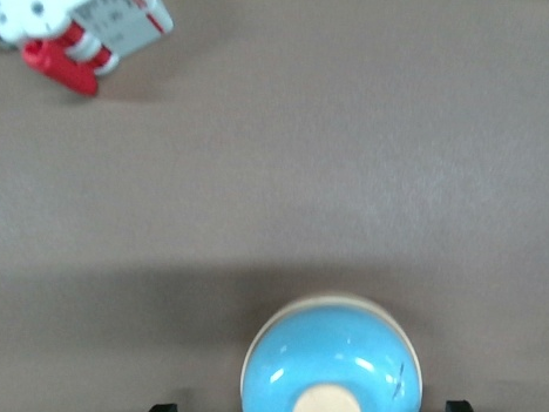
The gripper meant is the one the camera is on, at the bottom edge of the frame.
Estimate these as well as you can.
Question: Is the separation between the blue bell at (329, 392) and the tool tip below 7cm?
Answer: yes

